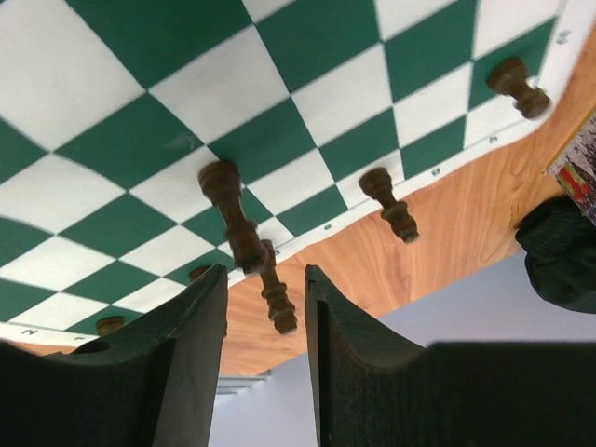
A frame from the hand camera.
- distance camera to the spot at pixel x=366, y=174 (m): 0.22
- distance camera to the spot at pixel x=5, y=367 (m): 0.03
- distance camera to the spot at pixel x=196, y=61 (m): 0.12
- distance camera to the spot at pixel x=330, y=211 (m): 0.24
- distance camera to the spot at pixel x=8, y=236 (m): 0.15
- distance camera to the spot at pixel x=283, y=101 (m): 0.15
